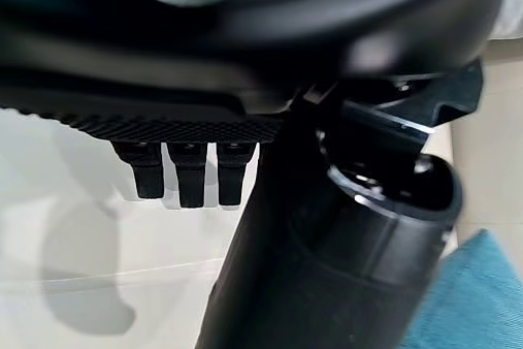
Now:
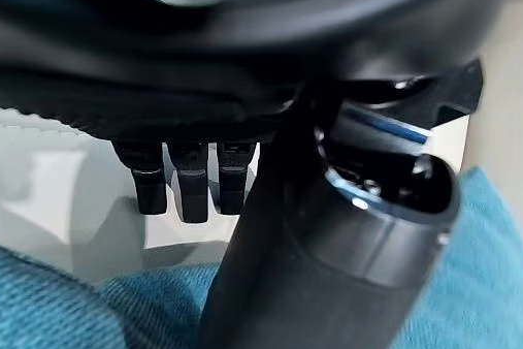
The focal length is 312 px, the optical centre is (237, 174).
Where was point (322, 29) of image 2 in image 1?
on the gripper
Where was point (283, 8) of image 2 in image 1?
moved
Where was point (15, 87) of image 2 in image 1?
on the gripper
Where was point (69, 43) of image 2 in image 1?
on the gripper
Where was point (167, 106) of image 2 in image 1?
on the gripper
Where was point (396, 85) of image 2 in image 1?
on the gripper
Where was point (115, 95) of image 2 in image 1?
on the gripper
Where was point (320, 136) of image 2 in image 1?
on the gripper
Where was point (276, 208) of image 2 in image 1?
on the gripper
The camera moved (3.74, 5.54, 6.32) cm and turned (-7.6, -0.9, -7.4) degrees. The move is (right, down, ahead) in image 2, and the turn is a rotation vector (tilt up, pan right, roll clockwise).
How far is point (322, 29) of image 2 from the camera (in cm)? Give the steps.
Match in image 1: it moves with the camera, so can't triangulate
Depth ≈ 4.9 cm
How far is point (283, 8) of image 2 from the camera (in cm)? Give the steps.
Match in image 1: it moved, so can't triangulate
Depth ≈ 4.8 cm
